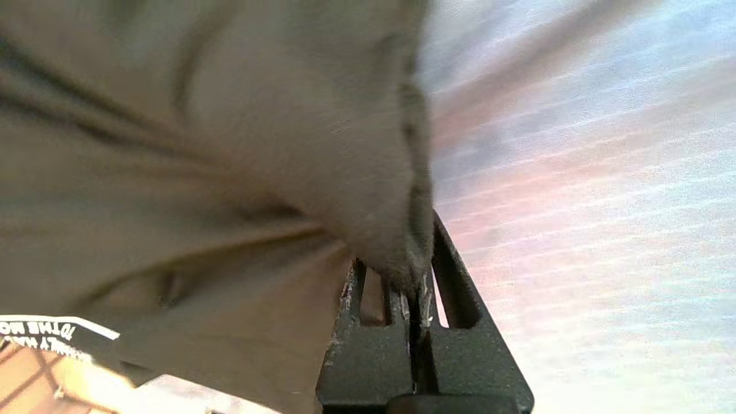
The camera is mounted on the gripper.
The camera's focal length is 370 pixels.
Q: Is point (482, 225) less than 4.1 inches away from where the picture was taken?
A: No
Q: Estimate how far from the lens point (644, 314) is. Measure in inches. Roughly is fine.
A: 6 inches
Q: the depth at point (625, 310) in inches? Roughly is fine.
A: 6 inches
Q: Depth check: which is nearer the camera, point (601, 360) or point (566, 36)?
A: Point (566, 36)
